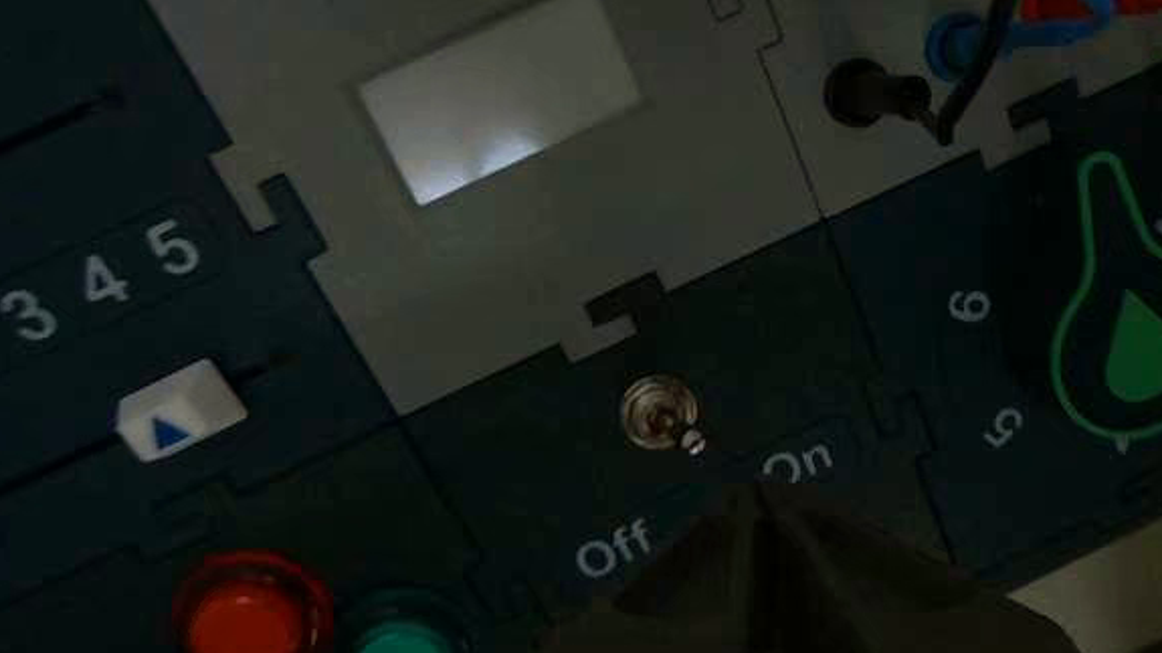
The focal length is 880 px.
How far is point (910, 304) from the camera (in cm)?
18.9
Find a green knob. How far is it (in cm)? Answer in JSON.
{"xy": [1142, 344], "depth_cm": 17.8}
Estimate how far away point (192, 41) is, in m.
0.151
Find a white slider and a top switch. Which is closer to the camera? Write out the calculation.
White slider: at (176, 411), depth ≈ 15.8 cm
Top switch: at (657, 417), depth ≈ 18.6 cm
Depths: 15.8 < 18.6
Closer to the camera: white slider
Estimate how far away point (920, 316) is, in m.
0.190
